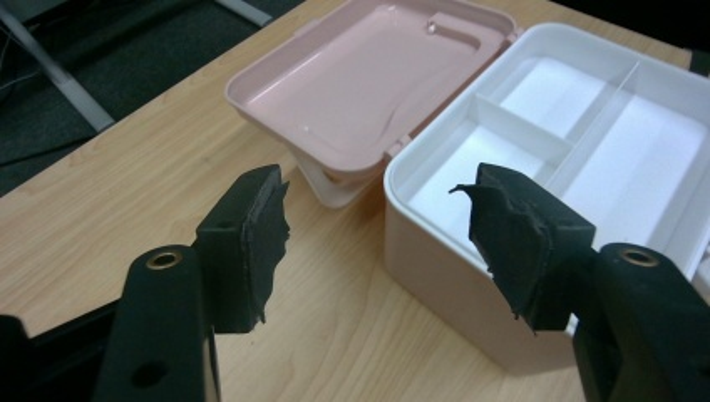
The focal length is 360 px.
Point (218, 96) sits 44.9 cm from the camera.
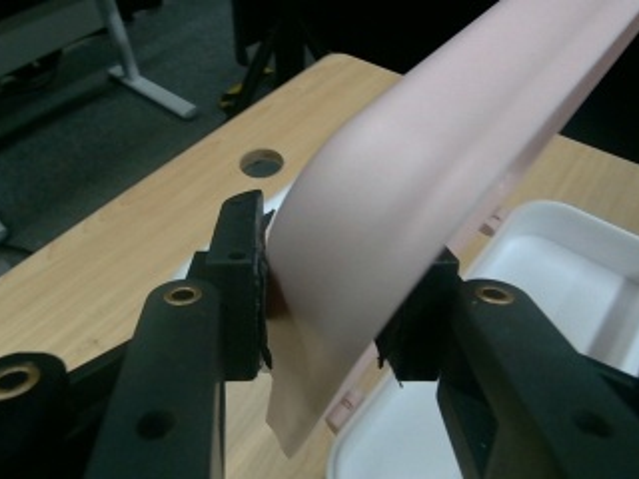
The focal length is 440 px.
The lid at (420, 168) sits 7.7 cm from the camera.
